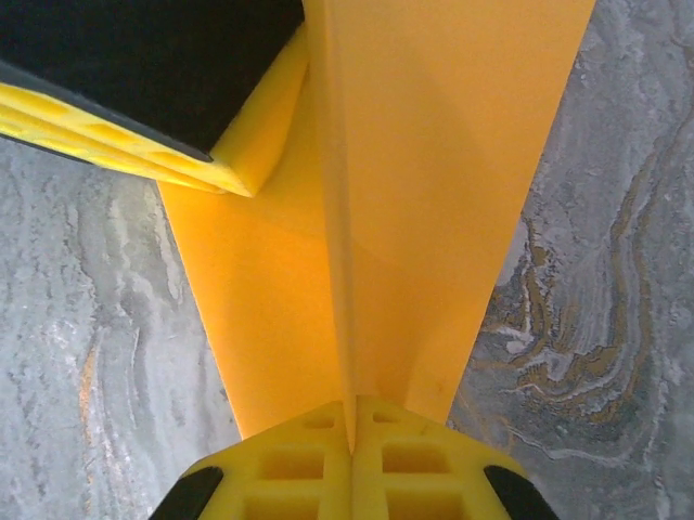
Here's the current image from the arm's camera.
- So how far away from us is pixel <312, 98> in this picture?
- Around 12.0 centimetres.
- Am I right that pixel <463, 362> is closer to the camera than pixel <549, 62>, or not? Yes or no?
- Yes.
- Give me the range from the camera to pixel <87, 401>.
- I'd estimate 10.3 centimetres.
